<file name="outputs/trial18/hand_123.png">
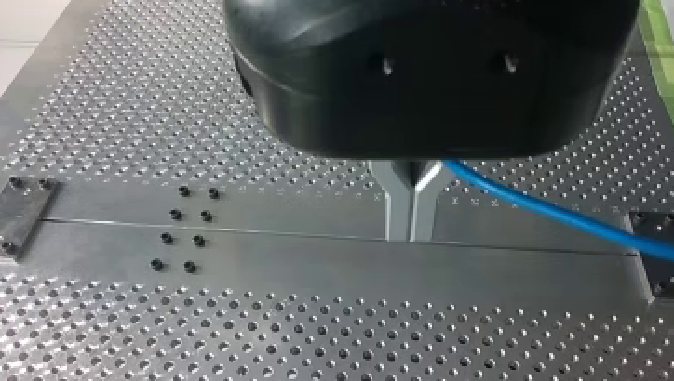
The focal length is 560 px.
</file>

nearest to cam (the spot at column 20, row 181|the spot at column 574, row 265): The spot at column 574, row 265
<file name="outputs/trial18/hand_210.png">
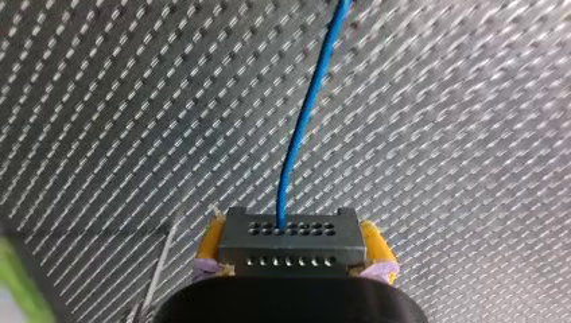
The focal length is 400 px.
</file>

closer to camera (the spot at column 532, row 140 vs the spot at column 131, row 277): The spot at column 532, row 140
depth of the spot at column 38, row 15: 31.6 cm
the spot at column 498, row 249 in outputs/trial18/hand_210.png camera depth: 45.4 cm
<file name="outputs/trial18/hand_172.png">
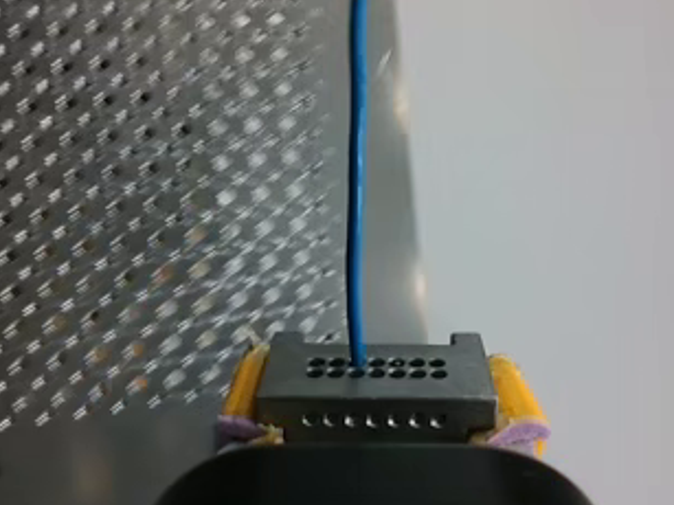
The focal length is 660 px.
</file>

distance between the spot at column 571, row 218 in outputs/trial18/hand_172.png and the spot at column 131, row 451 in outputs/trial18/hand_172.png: 30.7 cm
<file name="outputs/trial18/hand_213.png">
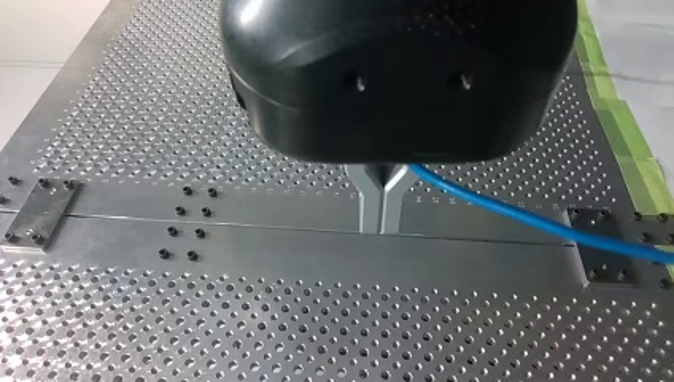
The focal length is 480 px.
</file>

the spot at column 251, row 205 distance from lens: 56.6 cm
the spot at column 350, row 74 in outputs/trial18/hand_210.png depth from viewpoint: 33.7 cm
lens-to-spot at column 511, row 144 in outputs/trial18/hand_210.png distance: 37.2 cm
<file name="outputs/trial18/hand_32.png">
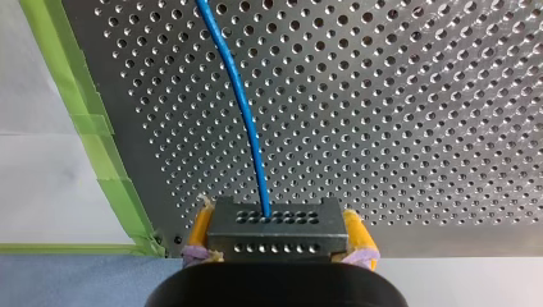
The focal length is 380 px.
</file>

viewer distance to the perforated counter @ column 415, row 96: 36.1 cm
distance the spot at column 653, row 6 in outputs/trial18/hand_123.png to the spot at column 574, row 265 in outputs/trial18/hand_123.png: 49.5 cm
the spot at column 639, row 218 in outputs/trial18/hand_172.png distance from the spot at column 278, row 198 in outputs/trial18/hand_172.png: 24.3 cm
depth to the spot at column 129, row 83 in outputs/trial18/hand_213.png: 71.1 cm
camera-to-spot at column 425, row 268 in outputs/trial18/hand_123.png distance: 51.8 cm
